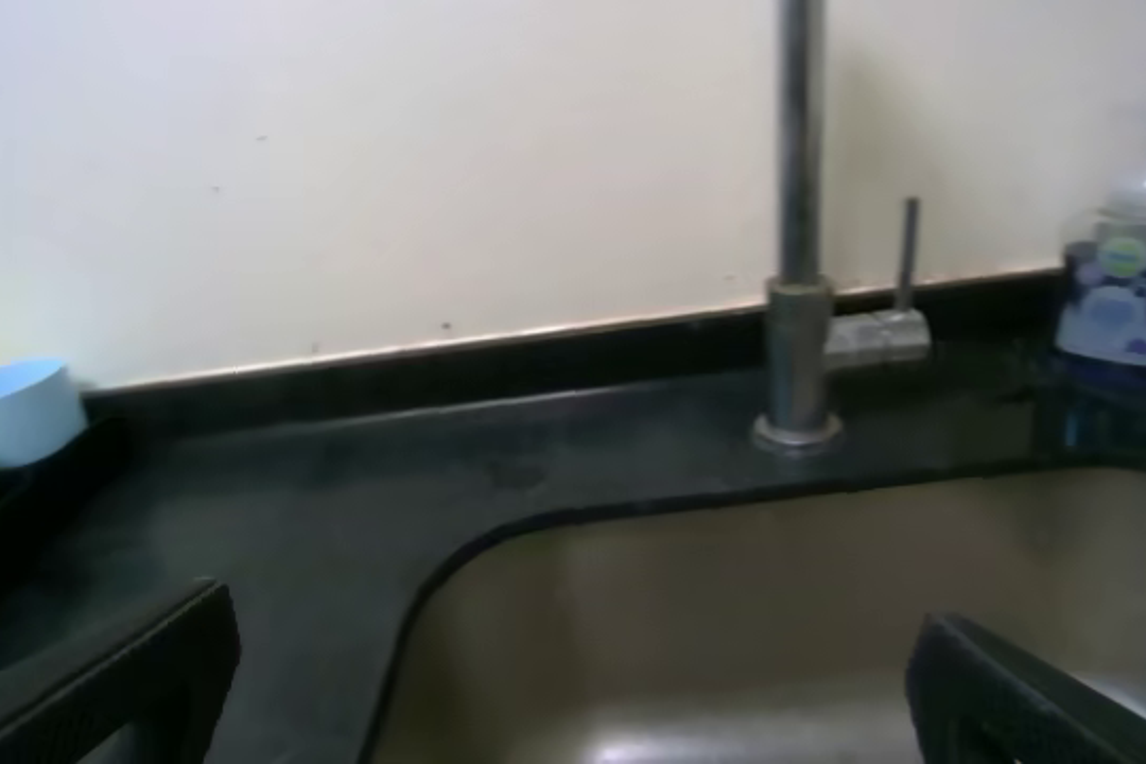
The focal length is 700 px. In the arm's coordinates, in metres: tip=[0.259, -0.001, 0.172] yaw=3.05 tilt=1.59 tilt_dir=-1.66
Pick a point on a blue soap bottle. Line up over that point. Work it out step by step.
Blue soap bottle: pixel (1140, 276)
Going straight down, the gripper lands: below the image
Offset right in the image ≈ 0.304 m
Offset up in the image ≈ 0.314 m
Image right, in the arm's axes = (cos(yaw), sin(yaw)) = (cos(3.05), sin(3.05)) = (-0.996, 0.091)
Image up, in the arm's axes = (-sin(yaw), cos(yaw)) = (-0.091, -0.996)
Move = offset right * image right + offset up * image up = 0.304 * (-0.996, 0.091) + 0.314 * (-0.091, -0.996) = (-0.331, -0.285) m
New position = tip + move = (0.259, -0.001) + (-0.331, -0.285) = (-0.072, -0.286) m
Length of the move = sqrt((-0.331)^2 + (-0.285)^2) = 0.437 m
Lined up before moving (within 0.02 m)? 0.437 >= 0.02, so no
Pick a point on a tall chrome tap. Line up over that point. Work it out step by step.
Tall chrome tap: pixel (801, 213)
Going straight down, the gripper lands: below the image
Offset right in the image ≈ 0.109 m
Offset up in the image ≈ 0.293 m
Image right, in the arm's axes = (cos(yaw), sin(yaw)) = (cos(3.05), sin(3.05)) = (-0.996, 0.091)
Image up, in the arm's axes = (-sin(yaw), cos(yaw)) = (-0.091, -0.996)
Move = offset right * image right + offset up * image up = 0.109 * (-0.996, 0.091) + 0.293 * (-0.091, -0.996) = (-0.135, -0.282) m
New position = tip + move = (0.259, -0.001) + (-0.135, -0.282) = (0.124, -0.283) m
Length of the move = sqrt((-0.135)^2 + (-0.282)^2) = 0.313 m
Lined up before moving (within 0.02 m)? 0.313 >= 0.02, so no
